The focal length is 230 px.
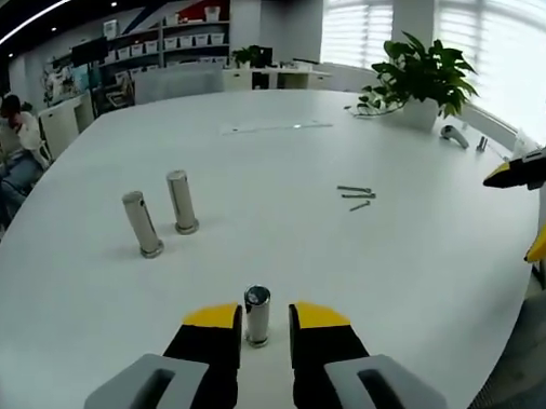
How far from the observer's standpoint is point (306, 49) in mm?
3904

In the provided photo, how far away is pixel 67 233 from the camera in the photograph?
0.205 m

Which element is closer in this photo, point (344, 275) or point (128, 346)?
point (128, 346)

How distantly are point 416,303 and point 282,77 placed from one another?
410.1 centimetres

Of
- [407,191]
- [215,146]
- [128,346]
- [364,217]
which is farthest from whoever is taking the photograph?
[215,146]

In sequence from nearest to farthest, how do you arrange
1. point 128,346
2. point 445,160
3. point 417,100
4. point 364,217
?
point 128,346 < point 364,217 < point 445,160 < point 417,100

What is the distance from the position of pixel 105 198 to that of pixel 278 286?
276 millimetres

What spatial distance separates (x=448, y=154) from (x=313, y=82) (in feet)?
9.515

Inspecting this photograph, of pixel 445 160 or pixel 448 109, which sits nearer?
pixel 445 160

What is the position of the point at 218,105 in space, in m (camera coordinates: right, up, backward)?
(-0.185, 0.347, -0.728)

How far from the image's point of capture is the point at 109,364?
10.6cm

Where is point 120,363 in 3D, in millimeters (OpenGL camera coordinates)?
(-111, -119, -110)

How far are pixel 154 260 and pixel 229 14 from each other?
557.1 cm

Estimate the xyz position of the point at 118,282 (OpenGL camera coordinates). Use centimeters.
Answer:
(-14.3, -7.3, -16.8)

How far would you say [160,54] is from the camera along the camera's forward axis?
3.620 meters

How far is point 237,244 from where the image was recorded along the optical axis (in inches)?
8.75

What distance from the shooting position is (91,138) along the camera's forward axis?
0.493 meters

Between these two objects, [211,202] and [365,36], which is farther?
[365,36]

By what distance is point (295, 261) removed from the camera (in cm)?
20.8

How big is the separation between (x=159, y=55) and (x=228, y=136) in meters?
4.941

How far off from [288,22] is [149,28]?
317.0 cm

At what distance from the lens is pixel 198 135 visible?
0.468 m

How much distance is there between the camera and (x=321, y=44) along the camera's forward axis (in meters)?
3.464
